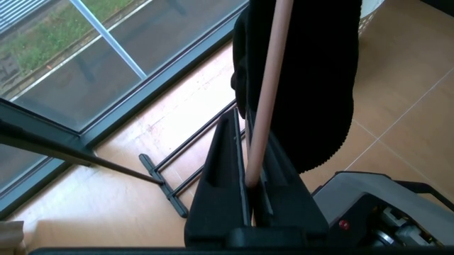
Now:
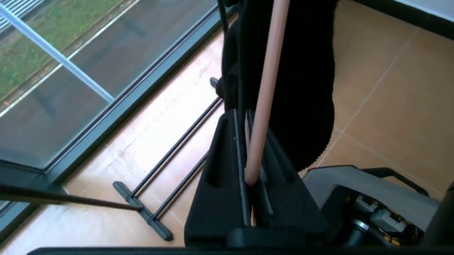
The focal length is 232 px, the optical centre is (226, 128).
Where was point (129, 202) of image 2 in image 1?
[152, 175]
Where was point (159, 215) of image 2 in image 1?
[178, 192]
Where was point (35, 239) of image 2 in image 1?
[65, 194]
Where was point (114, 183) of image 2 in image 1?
[140, 155]
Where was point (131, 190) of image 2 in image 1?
[155, 165]
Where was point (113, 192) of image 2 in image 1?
[139, 163]
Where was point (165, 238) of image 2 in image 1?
[182, 215]
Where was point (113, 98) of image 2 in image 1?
[146, 75]
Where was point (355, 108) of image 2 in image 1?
[396, 116]
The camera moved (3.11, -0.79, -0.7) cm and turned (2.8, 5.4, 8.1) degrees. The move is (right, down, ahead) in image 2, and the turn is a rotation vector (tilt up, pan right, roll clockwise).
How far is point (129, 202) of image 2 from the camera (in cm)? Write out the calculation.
Same point in image 1: (152, 175)
Lens distortion: small
Corrected for the turn = (152, 175) rotated by (-2.8, -5.4, -8.1) degrees = (135, 201)
Parallax in x = 135 − 129 = 6 px, too small to triangulate
Depth by eye ≈ 106.8 cm
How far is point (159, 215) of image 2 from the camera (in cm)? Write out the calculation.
Same point in image 1: (178, 192)
Lens distortion: small
Corrected for the turn = (178, 192) rotated by (-2.8, -5.4, -8.1) degrees = (165, 214)
Parallax in x = 165 − 159 = 6 px, too small to triangulate
Depth by eye ≈ 106.0 cm
